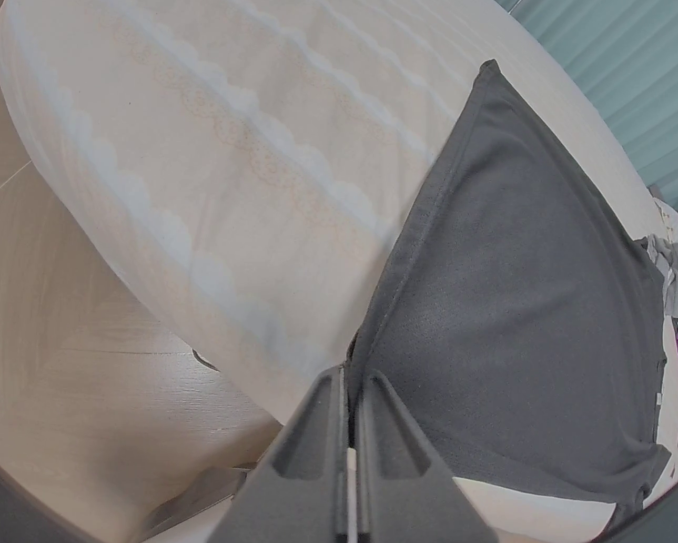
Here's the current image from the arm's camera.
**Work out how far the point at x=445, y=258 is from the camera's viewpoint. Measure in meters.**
0.153 m

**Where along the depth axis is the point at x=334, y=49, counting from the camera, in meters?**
0.171 m

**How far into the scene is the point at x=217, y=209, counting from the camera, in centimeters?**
11.6 cm

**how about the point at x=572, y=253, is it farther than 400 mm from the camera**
No

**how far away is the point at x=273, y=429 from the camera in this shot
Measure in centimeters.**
50.0 cm

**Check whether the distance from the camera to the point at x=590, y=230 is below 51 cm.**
Yes

